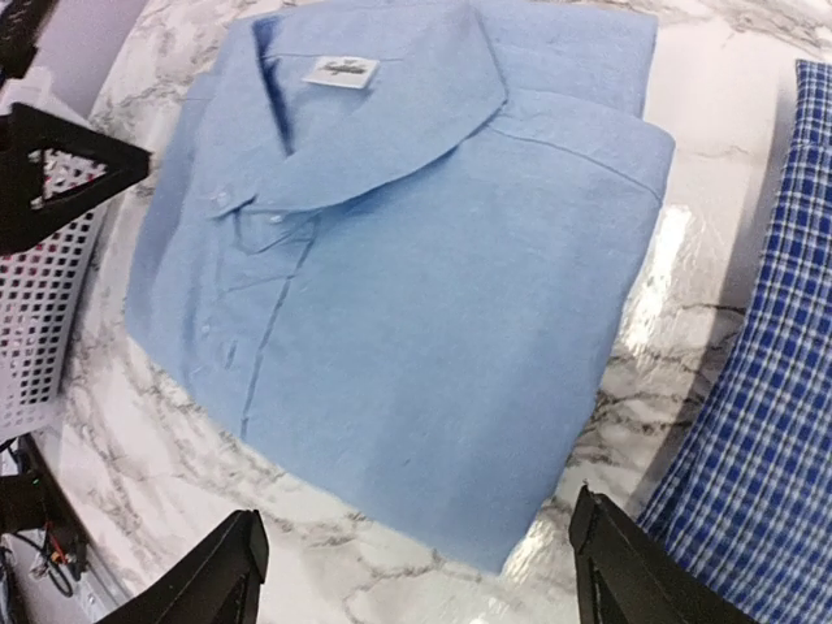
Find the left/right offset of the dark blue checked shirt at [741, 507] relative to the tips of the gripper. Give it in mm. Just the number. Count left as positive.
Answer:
-85
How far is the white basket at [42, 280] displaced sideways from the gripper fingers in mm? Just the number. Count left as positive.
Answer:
+293
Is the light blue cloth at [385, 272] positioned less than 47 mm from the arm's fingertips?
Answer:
Nope.
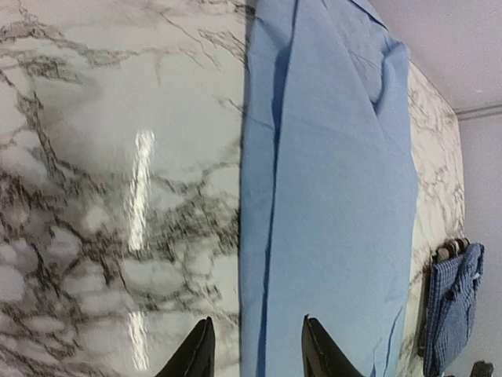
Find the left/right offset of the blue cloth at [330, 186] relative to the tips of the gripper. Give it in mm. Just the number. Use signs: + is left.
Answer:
-61
